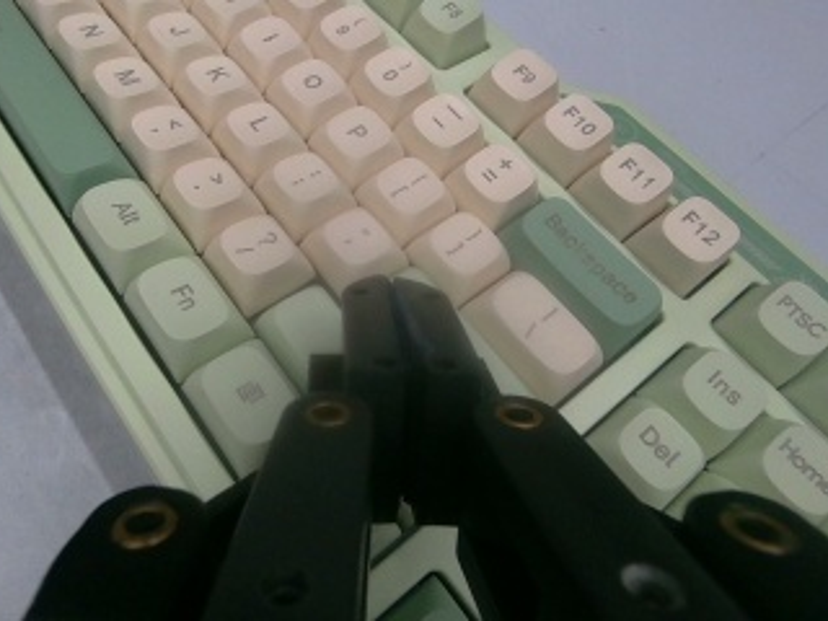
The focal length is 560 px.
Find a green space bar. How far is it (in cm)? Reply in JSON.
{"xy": [76, 156], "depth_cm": 12.1}
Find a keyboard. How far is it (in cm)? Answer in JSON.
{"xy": [239, 153], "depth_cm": 12.9}
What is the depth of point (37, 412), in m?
0.122
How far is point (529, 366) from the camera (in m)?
0.112
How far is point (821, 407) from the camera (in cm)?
11.5
